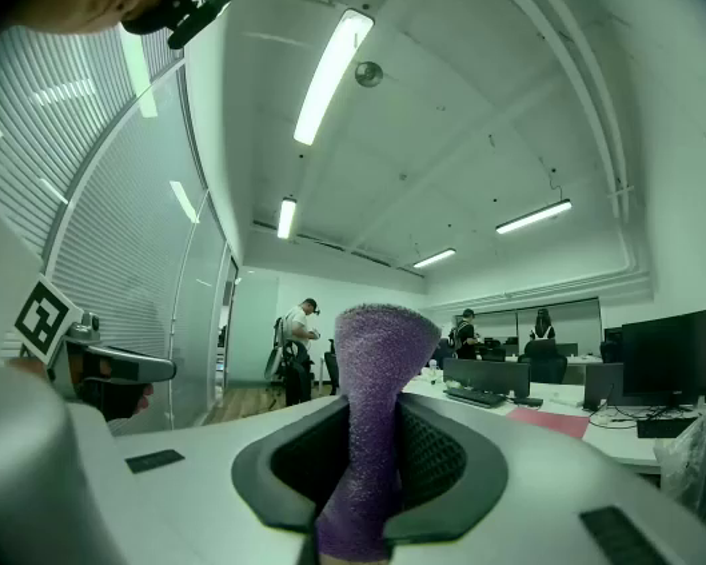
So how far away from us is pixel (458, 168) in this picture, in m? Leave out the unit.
2.462
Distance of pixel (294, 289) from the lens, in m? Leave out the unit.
4.496
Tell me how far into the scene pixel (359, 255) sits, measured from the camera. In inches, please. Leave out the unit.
215.1
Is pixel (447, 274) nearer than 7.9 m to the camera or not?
yes
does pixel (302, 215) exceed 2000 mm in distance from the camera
yes
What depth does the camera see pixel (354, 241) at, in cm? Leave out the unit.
486.1
